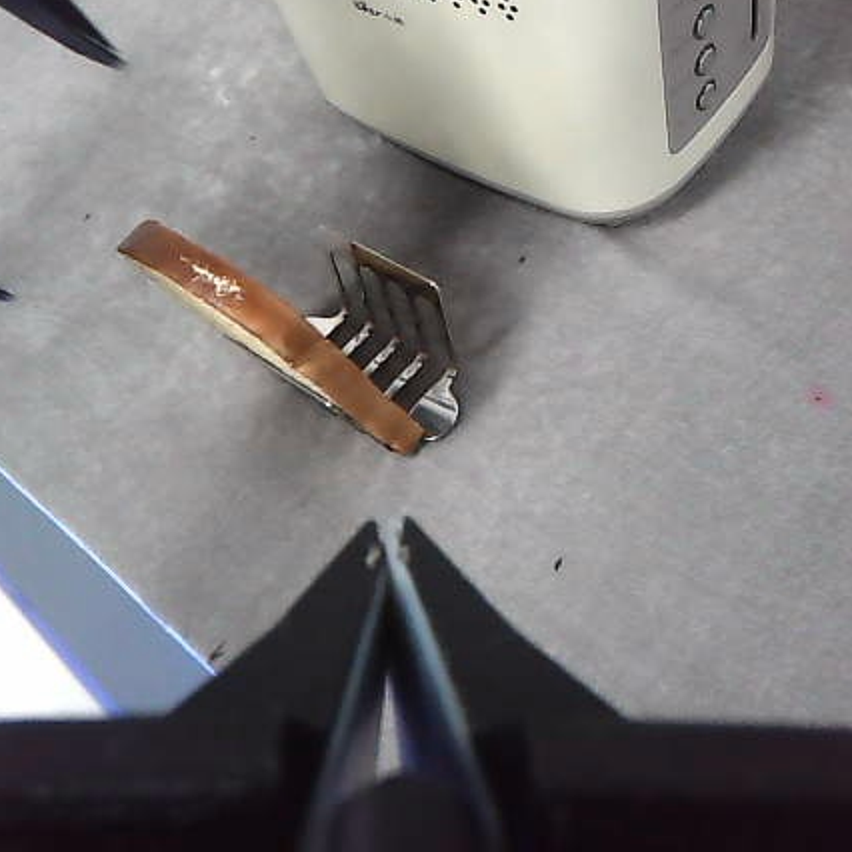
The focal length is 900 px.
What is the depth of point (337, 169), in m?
0.544
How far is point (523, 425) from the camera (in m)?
0.424
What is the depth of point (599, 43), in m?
0.351
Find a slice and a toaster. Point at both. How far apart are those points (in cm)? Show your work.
Slice: at (239, 303), depth ≈ 32.5 cm
Toaster: at (563, 47), depth ≈ 35.5 cm
Offset in the image plane ≈ 16.0 cm
Depth offset = 35.5 − 32.5 = 3.0 cm
Distance = √(offset in the image plane² + depth offset²) = √(16.0² + 3.0²) = 16.3 cm
